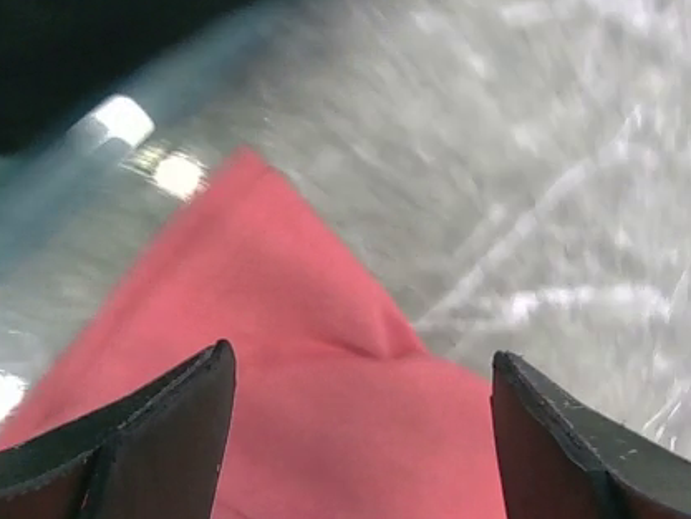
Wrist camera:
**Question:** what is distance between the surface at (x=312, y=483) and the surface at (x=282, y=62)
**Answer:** Straight line: 0.168 meters.

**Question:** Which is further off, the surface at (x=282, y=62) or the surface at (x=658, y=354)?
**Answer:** The surface at (x=658, y=354) is the farther one.

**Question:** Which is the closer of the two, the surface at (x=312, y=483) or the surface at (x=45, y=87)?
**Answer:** It's the surface at (x=45, y=87).

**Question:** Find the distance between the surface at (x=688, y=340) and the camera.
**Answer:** That's 0.326 meters.

